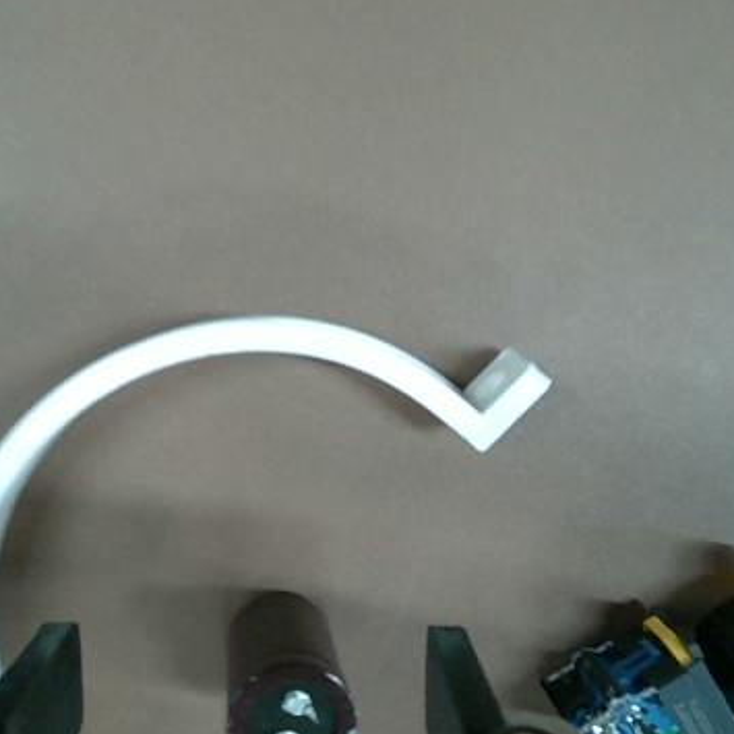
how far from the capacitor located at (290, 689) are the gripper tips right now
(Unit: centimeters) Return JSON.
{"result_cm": 1.3}
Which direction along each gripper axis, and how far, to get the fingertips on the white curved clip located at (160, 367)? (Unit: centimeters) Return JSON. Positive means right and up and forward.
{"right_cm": -2.4, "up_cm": 6.4, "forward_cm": 3.4}
